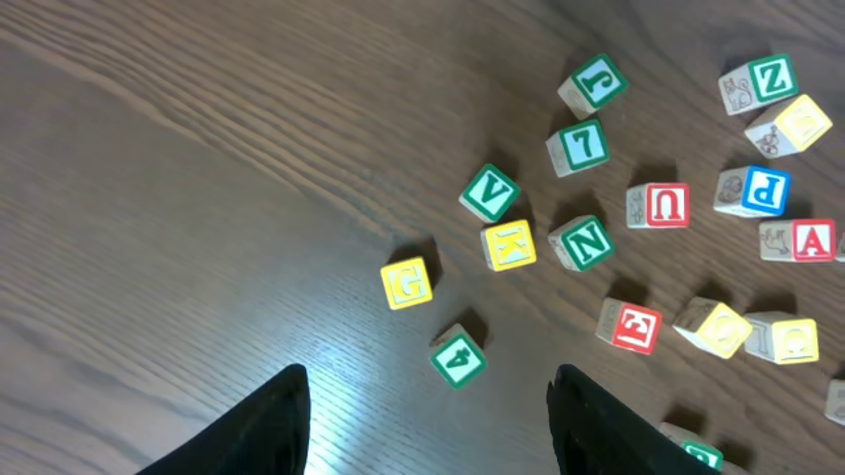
If this image were a map with north pointing down, which of the yellow cube at (405, 283) or the yellow block at (802, 120) would lie further north?
the yellow cube

Should a planner that only sees the right half of the picture be able to grasp the yellow block at (802, 120)?
yes

Asked which side of the yellow cube at (405, 283) the yellow block at (802, 120) is on, which answer would be a lie, left or right?
left

